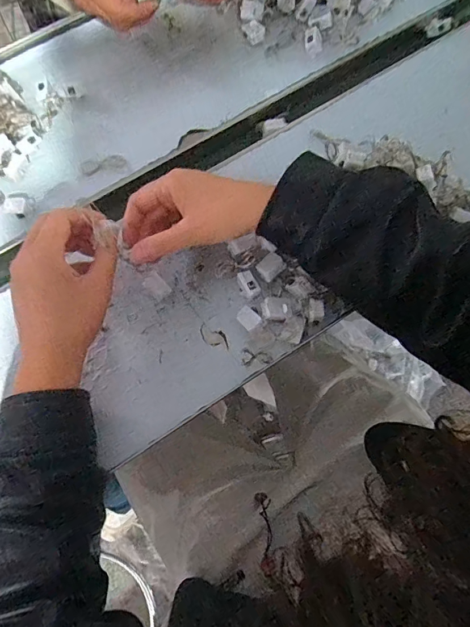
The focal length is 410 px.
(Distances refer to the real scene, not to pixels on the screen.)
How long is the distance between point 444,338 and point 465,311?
0.095 ft

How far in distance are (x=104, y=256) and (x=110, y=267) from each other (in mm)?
11

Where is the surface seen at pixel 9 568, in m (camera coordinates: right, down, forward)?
(-0.153, 0.174, 0.277)

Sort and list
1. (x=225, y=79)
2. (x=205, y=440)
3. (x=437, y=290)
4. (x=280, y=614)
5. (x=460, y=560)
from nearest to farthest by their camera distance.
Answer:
(x=437, y=290) → (x=460, y=560) → (x=280, y=614) → (x=225, y=79) → (x=205, y=440)

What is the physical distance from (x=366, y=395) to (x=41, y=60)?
22.95 inches

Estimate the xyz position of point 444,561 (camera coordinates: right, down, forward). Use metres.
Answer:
(0.203, 0.241, 0.395)

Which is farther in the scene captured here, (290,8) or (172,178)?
(290,8)

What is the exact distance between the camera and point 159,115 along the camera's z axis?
47.2 centimetres

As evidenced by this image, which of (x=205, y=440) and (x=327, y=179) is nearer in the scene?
(x=327, y=179)

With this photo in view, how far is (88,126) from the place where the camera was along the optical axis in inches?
18.17

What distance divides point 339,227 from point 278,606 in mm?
402

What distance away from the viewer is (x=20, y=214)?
422mm

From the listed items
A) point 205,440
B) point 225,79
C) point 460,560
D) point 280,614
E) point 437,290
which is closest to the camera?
point 437,290

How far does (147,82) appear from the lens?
1.590 feet

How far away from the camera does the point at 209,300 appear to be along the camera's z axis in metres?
0.412

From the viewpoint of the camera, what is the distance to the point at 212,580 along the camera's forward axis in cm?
44.8

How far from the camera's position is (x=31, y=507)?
0.962 feet

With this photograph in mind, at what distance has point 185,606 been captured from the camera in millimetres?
443

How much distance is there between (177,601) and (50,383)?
30.8 cm

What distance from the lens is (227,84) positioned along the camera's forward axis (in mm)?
477

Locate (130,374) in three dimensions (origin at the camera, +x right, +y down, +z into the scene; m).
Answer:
(-0.101, 0.059, 0.394)

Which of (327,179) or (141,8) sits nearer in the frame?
(327,179)

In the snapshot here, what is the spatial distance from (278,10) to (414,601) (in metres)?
0.671
